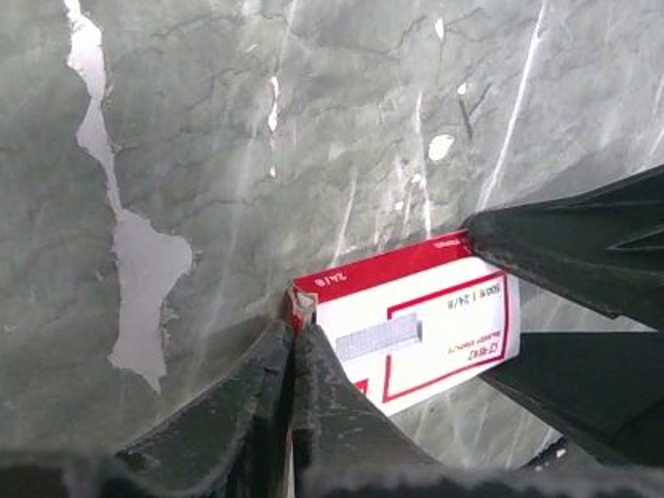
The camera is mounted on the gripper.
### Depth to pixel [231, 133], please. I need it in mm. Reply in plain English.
135mm.

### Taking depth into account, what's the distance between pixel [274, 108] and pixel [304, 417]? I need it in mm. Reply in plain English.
Around 70mm.

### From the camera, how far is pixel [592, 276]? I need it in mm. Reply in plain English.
Around 151mm.

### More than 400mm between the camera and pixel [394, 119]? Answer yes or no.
no

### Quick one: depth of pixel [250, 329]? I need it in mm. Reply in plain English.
Looks like 154mm.

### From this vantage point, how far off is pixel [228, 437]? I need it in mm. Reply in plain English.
Close to 85mm.

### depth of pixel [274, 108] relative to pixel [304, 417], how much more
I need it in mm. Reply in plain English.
Roughly 48mm.

